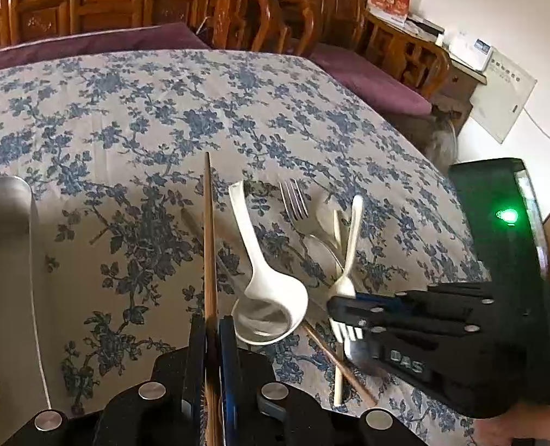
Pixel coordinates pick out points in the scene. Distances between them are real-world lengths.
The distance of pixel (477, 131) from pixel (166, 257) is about 187.8 cm.
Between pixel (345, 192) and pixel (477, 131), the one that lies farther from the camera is pixel (477, 131).
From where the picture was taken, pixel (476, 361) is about 11.1 cm away.
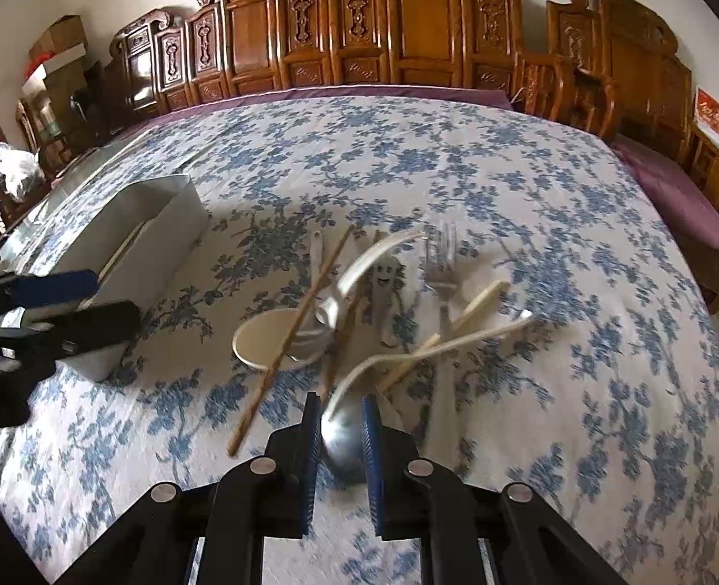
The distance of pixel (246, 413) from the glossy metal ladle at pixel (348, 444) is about 6.1 cm.
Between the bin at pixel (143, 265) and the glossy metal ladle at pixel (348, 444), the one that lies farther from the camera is the bin.
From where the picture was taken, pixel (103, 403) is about 17.8 cm away.
